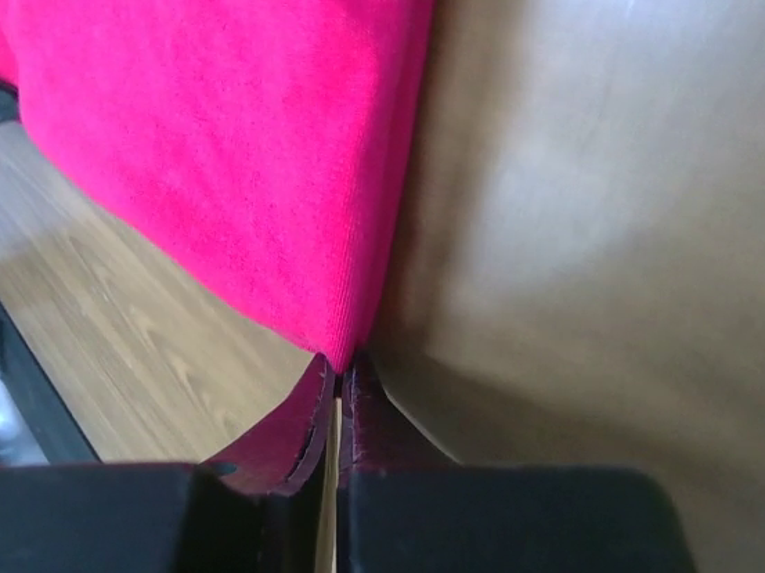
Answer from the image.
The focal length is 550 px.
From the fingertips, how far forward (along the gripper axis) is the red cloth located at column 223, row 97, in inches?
2.0 inches
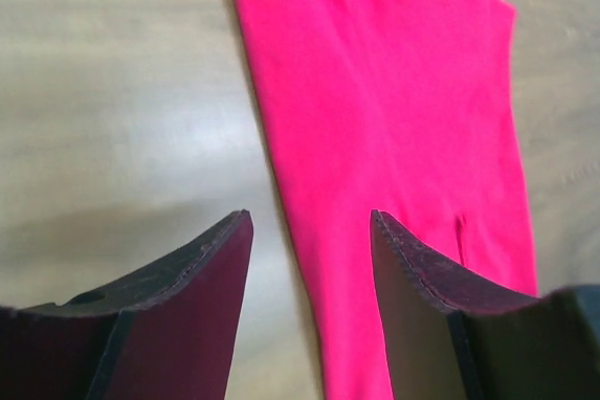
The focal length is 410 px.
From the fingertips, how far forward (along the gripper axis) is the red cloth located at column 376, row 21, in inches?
6.1 inches
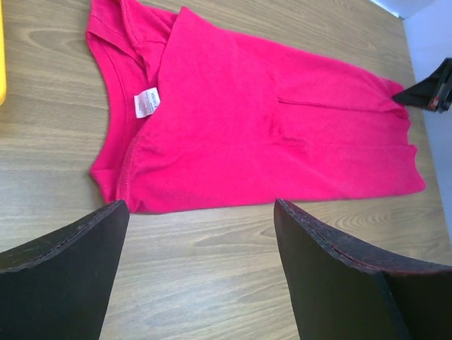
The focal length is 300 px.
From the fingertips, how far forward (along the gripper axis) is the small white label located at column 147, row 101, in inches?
6.9 inches
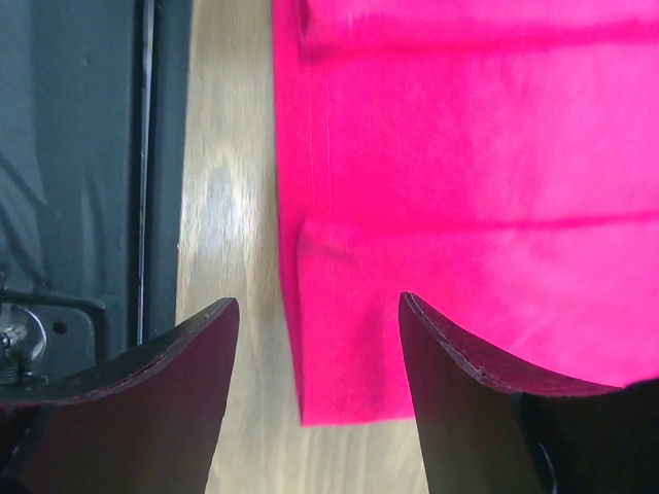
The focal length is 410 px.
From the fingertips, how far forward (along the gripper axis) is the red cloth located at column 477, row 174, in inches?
2.1 inches
